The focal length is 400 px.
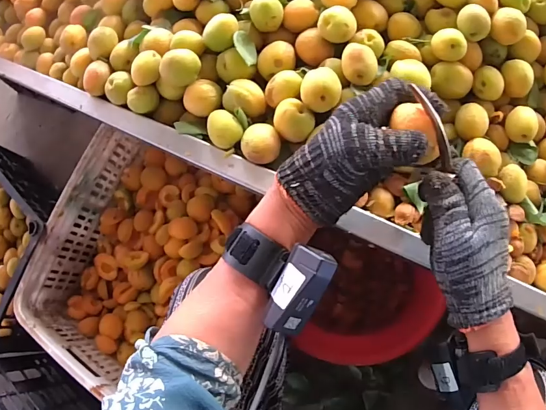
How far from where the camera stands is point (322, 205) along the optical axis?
0.310m

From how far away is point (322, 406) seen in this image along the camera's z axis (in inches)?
29.59

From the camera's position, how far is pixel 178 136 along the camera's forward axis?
1.449 ft

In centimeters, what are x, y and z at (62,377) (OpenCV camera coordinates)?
(-52.8, 41.8, 82.5)

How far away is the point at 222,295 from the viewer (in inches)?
12.25

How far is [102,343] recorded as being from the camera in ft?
2.224

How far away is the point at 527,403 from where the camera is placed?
24.9 cm

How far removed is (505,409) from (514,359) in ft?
0.157

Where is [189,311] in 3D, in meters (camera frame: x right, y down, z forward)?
(-0.070, 0.087, 0.318)

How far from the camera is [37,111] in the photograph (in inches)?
40.16

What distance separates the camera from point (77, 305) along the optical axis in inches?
29.21

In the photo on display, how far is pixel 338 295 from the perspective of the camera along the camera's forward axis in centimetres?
71.9

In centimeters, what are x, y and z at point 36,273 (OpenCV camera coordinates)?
(-44.6, 12.5, 65.0)
